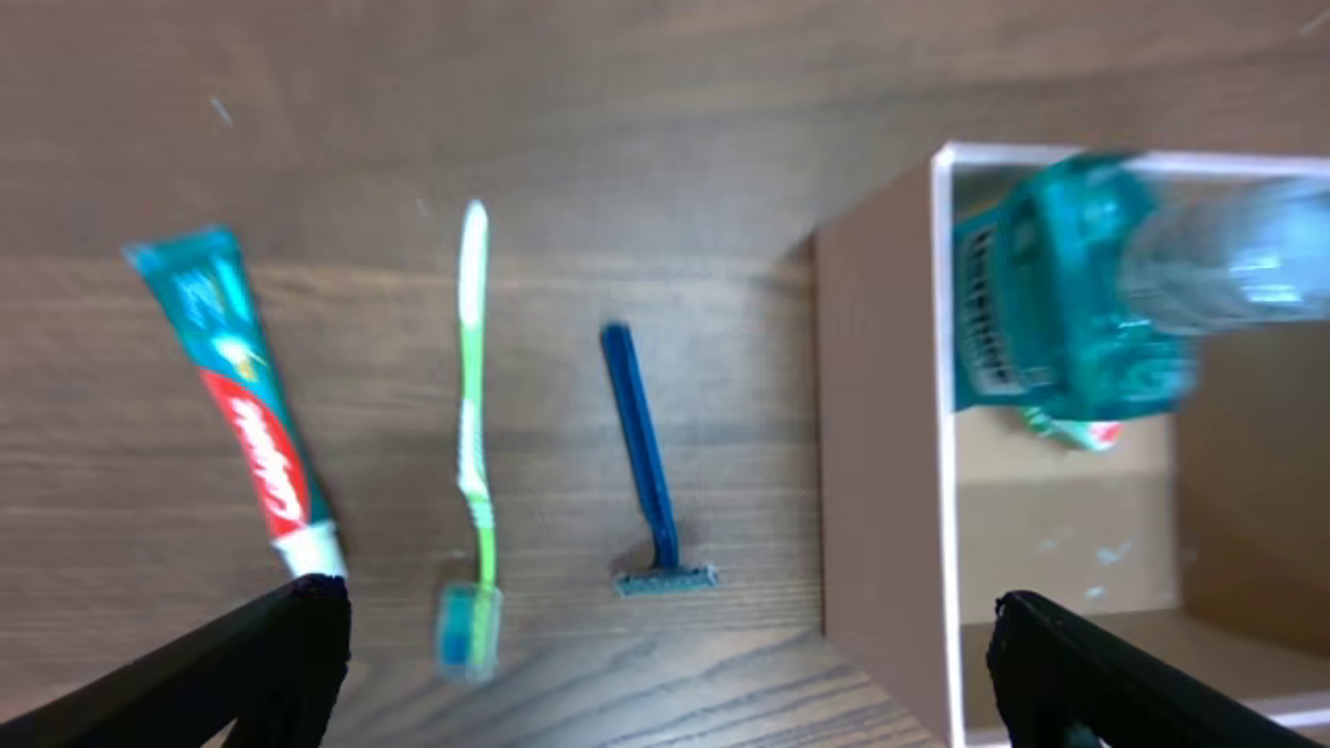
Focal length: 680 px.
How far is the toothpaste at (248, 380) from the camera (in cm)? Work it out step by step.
True size ≈ 14.5 cm
Edges: (176, 239), (347, 572)
Apparent size = √((347 - 176)² + (572 - 239)²) = 374 px
Depth = focal length · true size / apparent size = 680 · 14.5 / 374 = 26.4 cm
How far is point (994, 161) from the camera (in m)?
0.208
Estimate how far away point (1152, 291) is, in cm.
15.7
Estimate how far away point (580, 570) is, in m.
0.283
